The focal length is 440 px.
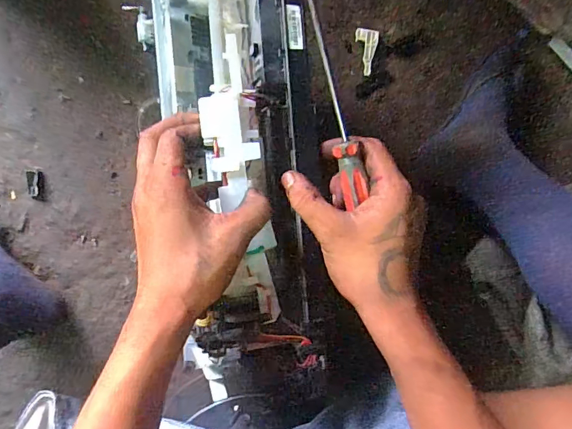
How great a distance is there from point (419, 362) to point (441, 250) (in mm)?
456

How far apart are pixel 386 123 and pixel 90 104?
450 millimetres

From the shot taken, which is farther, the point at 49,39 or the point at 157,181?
the point at 49,39

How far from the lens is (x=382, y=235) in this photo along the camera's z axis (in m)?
0.300

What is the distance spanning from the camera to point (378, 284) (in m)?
0.300

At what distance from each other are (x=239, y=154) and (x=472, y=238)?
1.608 ft

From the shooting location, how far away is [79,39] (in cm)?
62.8

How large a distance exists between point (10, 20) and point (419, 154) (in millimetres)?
637

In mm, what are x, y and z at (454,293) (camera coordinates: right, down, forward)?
(272, 127, 705)

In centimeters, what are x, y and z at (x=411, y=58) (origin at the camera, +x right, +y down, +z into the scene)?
(20.2, -25.3, 70.7)

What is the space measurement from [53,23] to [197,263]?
1.749 ft

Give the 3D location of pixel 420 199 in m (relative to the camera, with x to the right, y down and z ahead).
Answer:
(0.225, -0.025, 0.731)

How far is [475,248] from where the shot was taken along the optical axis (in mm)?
672

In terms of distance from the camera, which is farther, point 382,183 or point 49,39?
point 49,39

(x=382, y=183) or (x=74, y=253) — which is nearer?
(x=382, y=183)

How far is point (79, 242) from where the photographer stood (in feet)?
2.083

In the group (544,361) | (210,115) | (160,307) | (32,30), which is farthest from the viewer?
(32,30)

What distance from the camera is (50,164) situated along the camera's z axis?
0.623 metres

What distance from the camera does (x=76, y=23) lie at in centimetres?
62.8

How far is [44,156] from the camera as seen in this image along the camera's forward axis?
62.1cm

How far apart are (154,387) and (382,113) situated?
553mm

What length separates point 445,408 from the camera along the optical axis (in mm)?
286

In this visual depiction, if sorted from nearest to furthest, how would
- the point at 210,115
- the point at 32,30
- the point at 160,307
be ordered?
the point at 160,307
the point at 210,115
the point at 32,30
